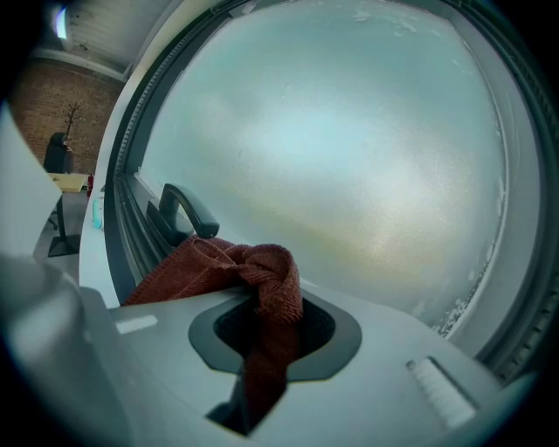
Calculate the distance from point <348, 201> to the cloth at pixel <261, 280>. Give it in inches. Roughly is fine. 3 inches
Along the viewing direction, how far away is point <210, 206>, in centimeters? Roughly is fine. 15 centimeters
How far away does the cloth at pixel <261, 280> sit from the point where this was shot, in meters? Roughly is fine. 0.08 meters
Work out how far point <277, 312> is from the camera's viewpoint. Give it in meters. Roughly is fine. 0.06 meters
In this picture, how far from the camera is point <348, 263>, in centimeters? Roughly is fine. 10 centimeters
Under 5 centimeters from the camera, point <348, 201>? no
